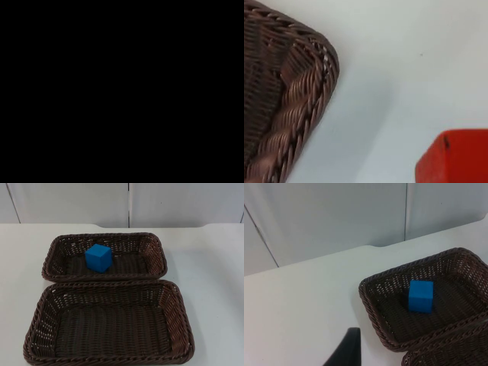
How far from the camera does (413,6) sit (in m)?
0.456

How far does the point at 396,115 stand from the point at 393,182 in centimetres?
6.1

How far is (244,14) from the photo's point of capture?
37.6 centimetres

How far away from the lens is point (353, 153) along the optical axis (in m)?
0.413

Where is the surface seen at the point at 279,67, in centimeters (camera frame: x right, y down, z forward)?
(-7.6, -2.1, 40.9)

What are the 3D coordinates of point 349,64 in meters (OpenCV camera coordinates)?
(-0.016, -0.025, 0.436)

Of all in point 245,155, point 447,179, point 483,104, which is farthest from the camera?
point 483,104

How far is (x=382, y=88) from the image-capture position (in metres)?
0.431

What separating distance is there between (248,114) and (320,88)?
0.081 meters

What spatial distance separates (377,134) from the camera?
418 millimetres

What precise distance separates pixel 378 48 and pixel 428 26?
53 millimetres

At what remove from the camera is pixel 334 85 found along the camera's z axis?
365 mm

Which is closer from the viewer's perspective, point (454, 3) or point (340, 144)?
point (340, 144)

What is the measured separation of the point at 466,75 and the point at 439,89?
0.092 feet

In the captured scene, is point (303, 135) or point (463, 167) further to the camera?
point (303, 135)

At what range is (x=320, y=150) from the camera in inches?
16.23

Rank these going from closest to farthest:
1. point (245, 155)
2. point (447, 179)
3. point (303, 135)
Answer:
point (447, 179) < point (303, 135) < point (245, 155)

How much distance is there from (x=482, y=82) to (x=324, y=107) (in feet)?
0.531

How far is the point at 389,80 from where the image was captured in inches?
17.07

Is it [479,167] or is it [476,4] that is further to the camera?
[476,4]

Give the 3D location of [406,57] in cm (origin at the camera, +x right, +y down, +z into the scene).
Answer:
(3.8, -3.2, 44.1)

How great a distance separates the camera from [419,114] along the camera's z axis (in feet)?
1.396

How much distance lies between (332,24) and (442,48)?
10.5 centimetres
